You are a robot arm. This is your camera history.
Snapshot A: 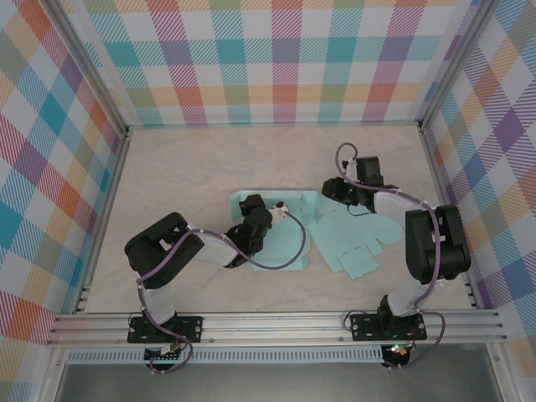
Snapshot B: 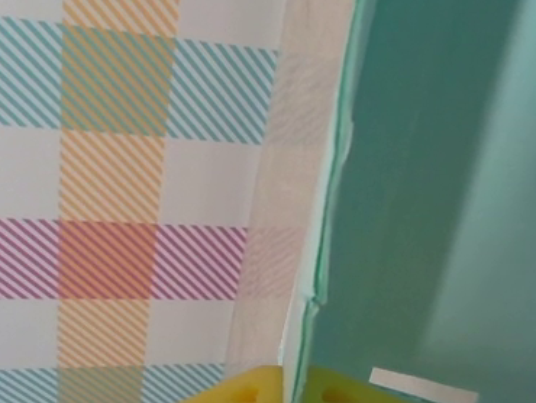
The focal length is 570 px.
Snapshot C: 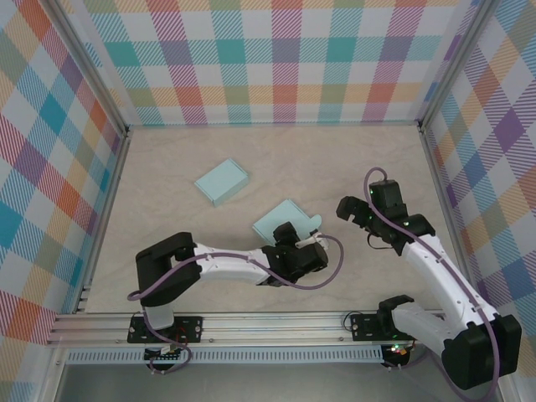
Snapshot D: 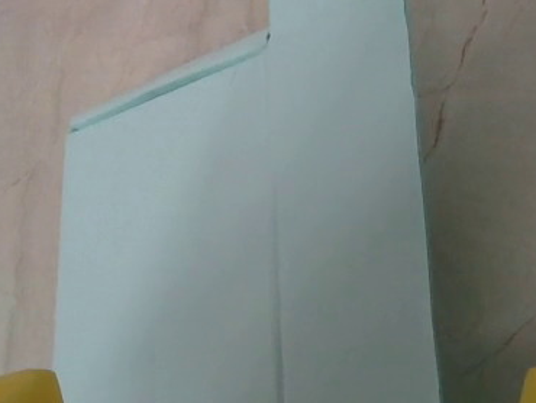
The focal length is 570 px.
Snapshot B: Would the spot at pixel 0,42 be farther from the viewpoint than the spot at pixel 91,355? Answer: no
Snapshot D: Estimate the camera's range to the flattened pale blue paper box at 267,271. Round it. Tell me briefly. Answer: 0.14 m.
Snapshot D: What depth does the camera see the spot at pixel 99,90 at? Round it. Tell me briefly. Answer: Close to 0.28 m.
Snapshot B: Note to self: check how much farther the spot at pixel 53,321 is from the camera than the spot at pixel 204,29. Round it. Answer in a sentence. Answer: The spot at pixel 53,321 is 0.10 m farther back.
